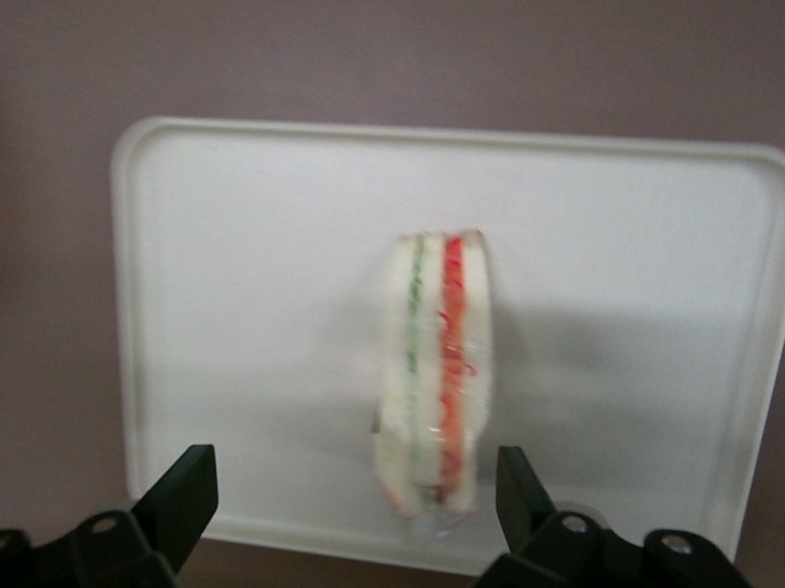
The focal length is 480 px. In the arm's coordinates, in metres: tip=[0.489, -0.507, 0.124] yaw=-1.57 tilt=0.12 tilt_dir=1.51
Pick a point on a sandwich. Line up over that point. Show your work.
Sandwich: pixel (432, 374)
Going straight down, the gripper lands at: (383, 395)
Error right in the picture ≈ 0.022 m
Error up in the picture ≈ 0.010 m
Picture right, in the arm's axes = (cos(yaw), sin(yaw)) = (cos(-1.57), sin(-1.57)) = (0.001, -1.000)
Picture up, in the arm's axes = (-sin(yaw), cos(yaw)) = (1.000, 0.001)
Move = error right × picture right + error up × picture up = 0.022 × (0.001, -1.000) + 0.010 × (1.000, 0.001) = (0.010, -0.022) m
Goal = tip + move = (0.489, -0.507) + (0.010, -0.022) = (0.499, -0.529) m
Distance to move = √(0.010² + (-0.022)²) = 0.024 m
Lined up before the move (within 0.02 m)? 0.024 ≥ 0.02, so no
